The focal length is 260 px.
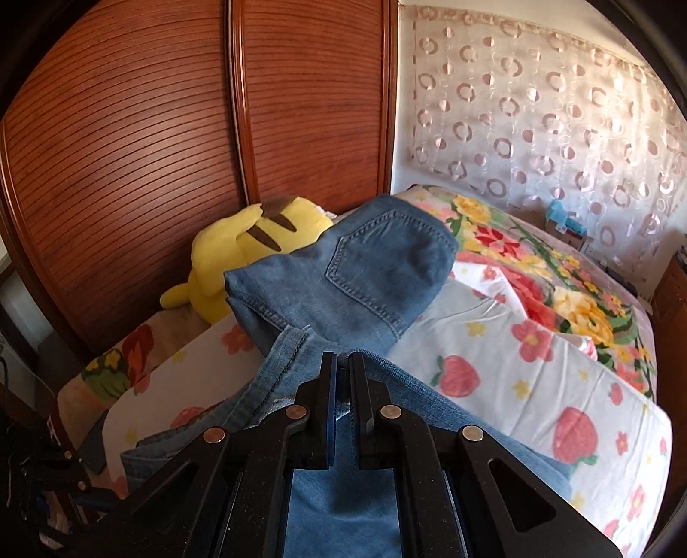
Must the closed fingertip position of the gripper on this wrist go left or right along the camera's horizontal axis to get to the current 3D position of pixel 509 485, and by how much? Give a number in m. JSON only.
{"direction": "right", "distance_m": 0.045}

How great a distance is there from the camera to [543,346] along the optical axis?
0.28 meters

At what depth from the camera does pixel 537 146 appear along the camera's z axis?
122.7 cm

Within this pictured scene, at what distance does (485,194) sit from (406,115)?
2.817ft

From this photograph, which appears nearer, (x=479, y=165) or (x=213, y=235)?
(x=213, y=235)

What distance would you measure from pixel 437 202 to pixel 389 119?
44.5cm

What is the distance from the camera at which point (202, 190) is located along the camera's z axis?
61.7 centimetres

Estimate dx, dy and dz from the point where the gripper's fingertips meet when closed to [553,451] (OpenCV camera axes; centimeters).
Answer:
(22.5, 12.6, 6.1)

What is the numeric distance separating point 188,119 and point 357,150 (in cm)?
69.4

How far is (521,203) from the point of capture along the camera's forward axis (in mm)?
1536

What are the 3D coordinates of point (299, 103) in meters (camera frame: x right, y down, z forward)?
(-0.129, -0.602, 0.683)

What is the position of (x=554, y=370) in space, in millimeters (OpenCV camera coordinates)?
(263, 88, 252)

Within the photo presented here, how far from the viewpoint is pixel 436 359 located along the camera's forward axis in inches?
10.82

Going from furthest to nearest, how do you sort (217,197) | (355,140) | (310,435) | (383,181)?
1. (383,181)
2. (355,140)
3. (217,197)
4. (310,435)

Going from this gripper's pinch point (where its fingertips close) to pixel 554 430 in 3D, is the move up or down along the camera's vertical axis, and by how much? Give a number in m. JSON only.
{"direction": "down", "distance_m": 0.109}

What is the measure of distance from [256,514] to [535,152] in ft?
6.71

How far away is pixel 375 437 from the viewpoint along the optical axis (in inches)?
2.91

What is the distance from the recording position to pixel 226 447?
0.07 meters

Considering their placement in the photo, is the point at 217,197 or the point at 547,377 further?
the point at 217,197

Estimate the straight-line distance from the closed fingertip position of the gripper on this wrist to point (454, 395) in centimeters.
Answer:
17.3

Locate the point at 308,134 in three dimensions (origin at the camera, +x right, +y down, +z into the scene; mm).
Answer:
(-108, -540, 780)

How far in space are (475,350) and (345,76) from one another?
3.183 feet

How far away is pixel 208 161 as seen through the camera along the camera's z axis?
23.05 inches

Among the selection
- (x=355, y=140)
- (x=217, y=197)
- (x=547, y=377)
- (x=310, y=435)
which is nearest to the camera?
(x=310, y=435)

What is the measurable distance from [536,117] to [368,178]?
4.231 ft

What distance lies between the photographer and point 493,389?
0.810 ft

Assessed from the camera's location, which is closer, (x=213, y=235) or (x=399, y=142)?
(x=213, y=235)
